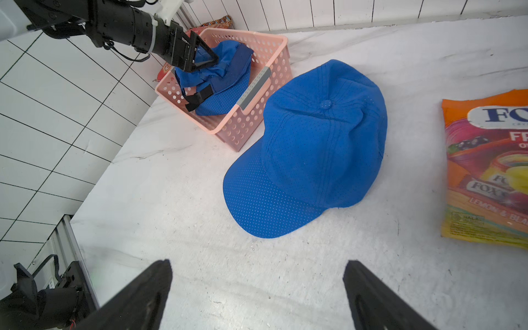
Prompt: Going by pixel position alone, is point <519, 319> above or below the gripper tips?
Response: Below

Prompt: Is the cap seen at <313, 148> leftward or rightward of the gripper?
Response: Right

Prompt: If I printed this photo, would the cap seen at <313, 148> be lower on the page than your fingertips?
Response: No

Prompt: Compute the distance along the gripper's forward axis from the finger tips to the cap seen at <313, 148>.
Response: Around 5.5 in

